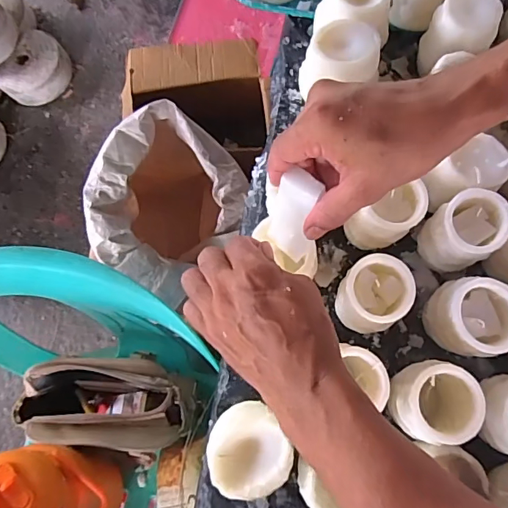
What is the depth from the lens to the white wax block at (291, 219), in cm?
37.1
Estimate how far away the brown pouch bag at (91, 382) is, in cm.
69.8
